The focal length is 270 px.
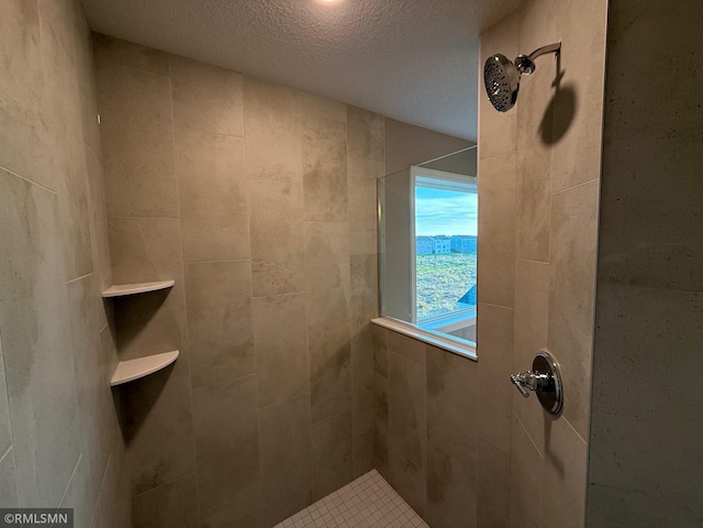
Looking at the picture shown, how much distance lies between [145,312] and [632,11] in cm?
161

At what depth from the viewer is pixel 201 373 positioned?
4.27ft

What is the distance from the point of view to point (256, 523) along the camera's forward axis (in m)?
1.47

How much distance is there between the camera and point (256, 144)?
1.37m

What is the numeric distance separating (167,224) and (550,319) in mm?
1481

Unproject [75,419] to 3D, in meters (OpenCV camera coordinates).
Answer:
(-0.67, 0.38, 0.66)

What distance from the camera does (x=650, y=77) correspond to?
0.37m

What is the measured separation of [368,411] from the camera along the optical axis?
6.05ft

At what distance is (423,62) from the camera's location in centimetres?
127

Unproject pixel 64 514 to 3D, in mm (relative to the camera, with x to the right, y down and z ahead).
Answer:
(-592, 515, 558)

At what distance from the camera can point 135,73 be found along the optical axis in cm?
111

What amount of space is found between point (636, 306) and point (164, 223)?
1477 mm

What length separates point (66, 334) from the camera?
25.1 inches

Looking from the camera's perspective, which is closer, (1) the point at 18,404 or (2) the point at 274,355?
(1) the point at 18,404

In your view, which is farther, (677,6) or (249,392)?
(249,392)

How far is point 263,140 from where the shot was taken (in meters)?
1.38

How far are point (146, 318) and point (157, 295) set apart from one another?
0.35ft

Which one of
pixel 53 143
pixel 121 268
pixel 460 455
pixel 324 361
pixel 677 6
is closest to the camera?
pixel 677 6

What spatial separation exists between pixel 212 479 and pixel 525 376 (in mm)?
1507

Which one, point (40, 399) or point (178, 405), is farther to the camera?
point (178, 405)

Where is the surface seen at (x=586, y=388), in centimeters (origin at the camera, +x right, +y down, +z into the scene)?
(56, 30, 65)

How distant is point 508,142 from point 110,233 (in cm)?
160

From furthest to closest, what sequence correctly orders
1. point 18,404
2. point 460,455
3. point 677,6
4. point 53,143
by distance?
point 460,455 > point 53,143 > point 18,404 > point 677,6
